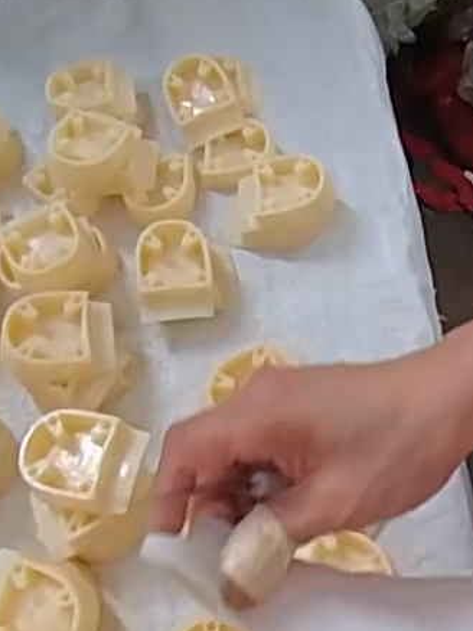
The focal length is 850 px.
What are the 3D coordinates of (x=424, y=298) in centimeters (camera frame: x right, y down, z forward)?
(12.3, -1.2, 55.2)

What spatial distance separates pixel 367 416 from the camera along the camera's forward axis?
0.966ft

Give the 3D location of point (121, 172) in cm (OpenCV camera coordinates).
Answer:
(-7.6, -9.6, 56.5)

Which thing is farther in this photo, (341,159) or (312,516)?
(341,159)

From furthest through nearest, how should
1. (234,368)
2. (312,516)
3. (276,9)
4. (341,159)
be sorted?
(276,9), (341,159), (234,368), (312,516)

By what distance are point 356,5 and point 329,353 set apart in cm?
29.9

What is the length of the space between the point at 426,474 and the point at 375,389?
3.3 cm

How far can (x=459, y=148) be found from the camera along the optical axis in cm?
138.9

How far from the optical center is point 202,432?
0.293 m

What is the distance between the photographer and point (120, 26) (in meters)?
0.662

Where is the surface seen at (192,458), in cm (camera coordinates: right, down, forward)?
(-1.4, 4.7, 29.5)

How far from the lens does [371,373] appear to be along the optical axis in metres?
0.307

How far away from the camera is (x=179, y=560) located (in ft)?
0.989

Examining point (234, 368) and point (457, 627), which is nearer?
point (457, 627)

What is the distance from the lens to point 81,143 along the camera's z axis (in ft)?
1.829

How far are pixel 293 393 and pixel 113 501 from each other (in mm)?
197

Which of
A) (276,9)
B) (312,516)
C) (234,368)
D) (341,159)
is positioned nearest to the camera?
(312,516)

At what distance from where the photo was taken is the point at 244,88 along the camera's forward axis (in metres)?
0.623

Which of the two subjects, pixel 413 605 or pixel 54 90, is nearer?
pixel 413 605

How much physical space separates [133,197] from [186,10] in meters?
0.194

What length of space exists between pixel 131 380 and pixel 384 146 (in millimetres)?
240

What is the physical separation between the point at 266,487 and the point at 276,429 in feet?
0.123

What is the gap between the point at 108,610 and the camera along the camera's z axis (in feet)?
1.590
